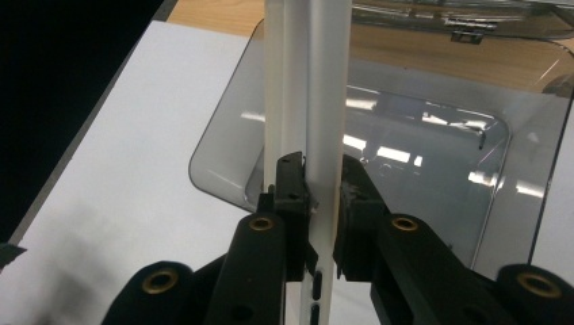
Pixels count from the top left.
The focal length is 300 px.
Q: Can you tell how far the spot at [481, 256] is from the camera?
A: approx. 241 millimetres
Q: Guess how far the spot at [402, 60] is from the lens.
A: approx. 314 millimetres
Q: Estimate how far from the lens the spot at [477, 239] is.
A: approx. 245 millimetres
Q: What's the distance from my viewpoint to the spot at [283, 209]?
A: approx. 76 millimetres
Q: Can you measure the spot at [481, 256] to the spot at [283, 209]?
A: approx. 240 millimetres
